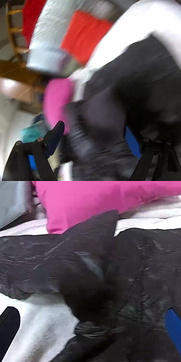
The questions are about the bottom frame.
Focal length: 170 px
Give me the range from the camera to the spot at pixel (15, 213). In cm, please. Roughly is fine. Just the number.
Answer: 41
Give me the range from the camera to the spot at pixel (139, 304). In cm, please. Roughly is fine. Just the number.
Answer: 21
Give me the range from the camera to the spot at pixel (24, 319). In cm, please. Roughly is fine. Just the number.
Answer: 22
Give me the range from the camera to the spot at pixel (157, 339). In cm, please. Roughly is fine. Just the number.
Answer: 17
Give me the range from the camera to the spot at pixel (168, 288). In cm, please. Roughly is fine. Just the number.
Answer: 22
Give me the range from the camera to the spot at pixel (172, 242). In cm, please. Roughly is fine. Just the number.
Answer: 28
